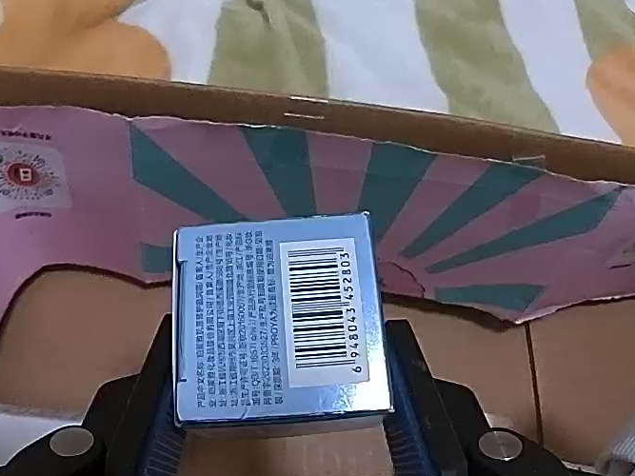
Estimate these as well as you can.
Compute the depth of the cardboard box near [569, 375] in camera coordinates. In cm, please. Reply in plain English. -> 22.3 centimeters from the camera.
Compute the depth of the blue box near [278, 307] in camera coordinates. In cm, please. Reply in plain English. -> 9.9 centimeters from the camera.
Planning a pinch grasp: is the blue box near [278, 307] narrower than the 6 centimeters finger gap? -> Yes
For the log: distance between the cardboard box near [569, 375] and the blue box near [278, 307]? In cm, please. Reply in plain English. -> Estimated: 18.5 centimeters.
